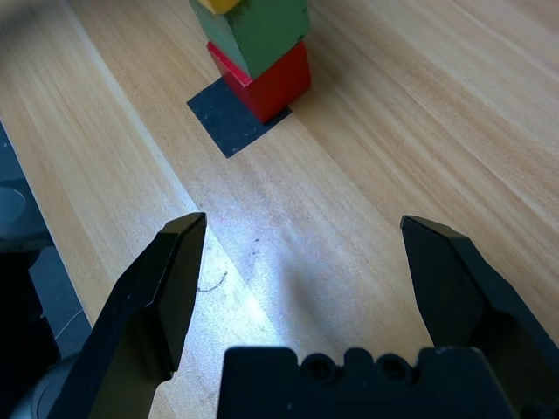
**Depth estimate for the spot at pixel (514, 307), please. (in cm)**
7.7 centimetres.

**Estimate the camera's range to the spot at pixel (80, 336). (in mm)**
985 millimetres.

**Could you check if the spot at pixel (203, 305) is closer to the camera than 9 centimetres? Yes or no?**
No.

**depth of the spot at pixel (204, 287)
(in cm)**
19.1 centimetres.

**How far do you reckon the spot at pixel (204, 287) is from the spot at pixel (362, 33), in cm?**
18.3 centimetres.

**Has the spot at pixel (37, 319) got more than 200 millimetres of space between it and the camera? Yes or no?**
Yes.

